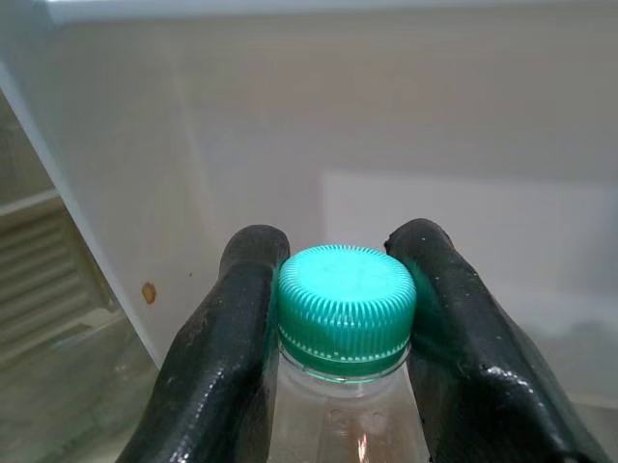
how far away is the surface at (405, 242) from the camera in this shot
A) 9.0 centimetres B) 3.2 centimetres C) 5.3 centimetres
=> A)
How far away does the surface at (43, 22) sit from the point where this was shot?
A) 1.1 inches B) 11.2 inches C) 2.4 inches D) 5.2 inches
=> D)
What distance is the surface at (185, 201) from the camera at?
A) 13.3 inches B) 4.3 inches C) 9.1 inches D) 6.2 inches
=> C)
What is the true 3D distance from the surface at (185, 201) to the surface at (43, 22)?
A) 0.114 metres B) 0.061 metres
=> A)
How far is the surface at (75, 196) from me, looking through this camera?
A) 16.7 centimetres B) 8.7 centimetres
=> A)
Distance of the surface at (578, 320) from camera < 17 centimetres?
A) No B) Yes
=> A)
